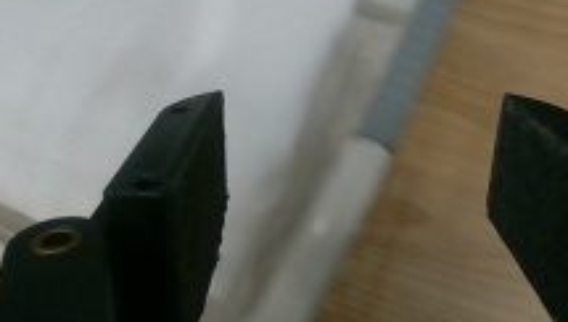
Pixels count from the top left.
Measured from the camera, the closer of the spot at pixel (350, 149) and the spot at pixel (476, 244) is the spot at pixel (350, 149).
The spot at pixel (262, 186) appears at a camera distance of 176 millimeters.
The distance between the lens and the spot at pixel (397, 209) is 226 millimeters.
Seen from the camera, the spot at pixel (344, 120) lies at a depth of 240 millimeters.
